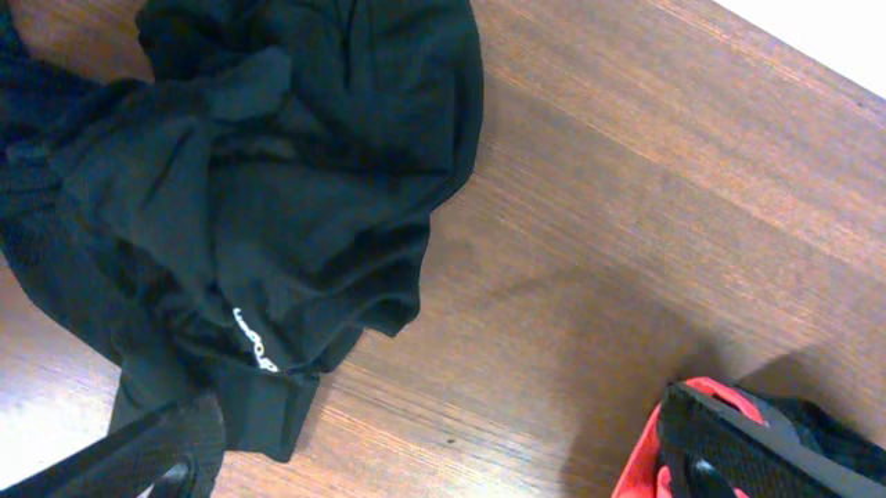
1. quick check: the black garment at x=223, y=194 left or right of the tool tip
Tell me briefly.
Left, as far as I can tell.
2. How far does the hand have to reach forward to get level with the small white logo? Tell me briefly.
14.3 centimetres from the fingertips.
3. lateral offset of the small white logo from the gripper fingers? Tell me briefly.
Close to 10.8 centimetres to the left.
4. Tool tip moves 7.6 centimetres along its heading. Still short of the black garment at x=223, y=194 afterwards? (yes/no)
yes
